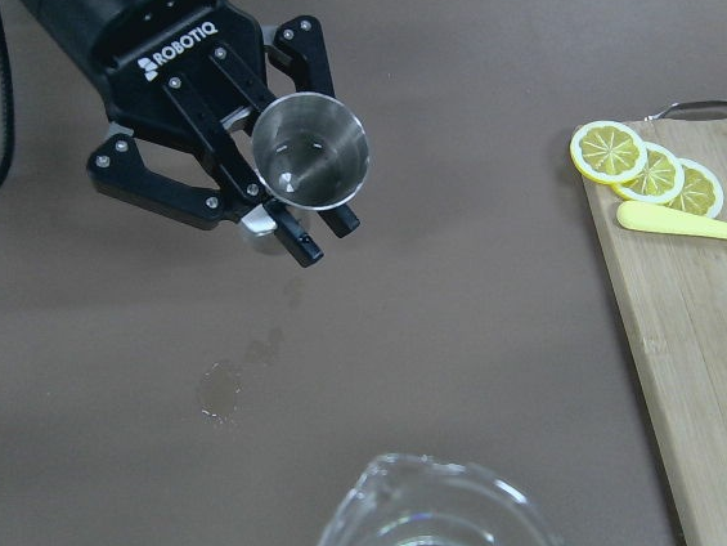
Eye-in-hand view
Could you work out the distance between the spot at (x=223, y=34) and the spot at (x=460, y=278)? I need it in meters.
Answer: 0.245 m
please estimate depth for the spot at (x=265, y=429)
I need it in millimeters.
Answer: 401 mm
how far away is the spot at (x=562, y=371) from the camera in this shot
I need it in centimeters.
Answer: 41.9 cm
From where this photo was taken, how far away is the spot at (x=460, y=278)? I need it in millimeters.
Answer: 444 mm
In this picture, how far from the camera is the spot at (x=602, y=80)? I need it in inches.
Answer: 20.3 in
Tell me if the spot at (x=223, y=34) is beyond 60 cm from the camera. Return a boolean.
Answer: False
